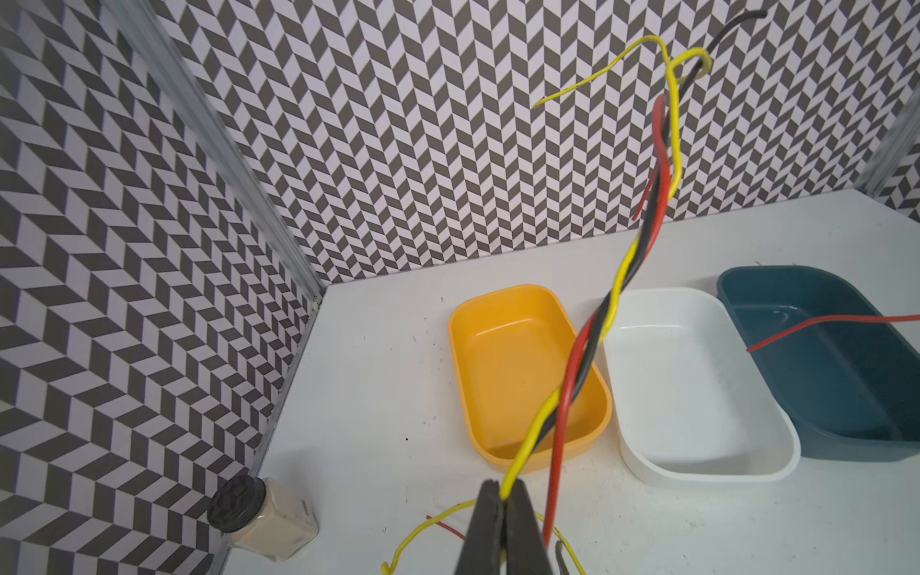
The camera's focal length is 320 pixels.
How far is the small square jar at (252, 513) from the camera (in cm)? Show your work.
True size ≈ 10.4 cm
Edge pixels: (216, 492), (306, 544)
Size in pixels = √((306 - 216)² + (544 - 492)²) = 104 px
Depth = focal length · true size / size in pixels = 320 · 10.4 / 104 = 32.0 cm
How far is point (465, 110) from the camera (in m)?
0.50
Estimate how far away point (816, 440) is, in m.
0.32
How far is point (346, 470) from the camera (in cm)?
39.1
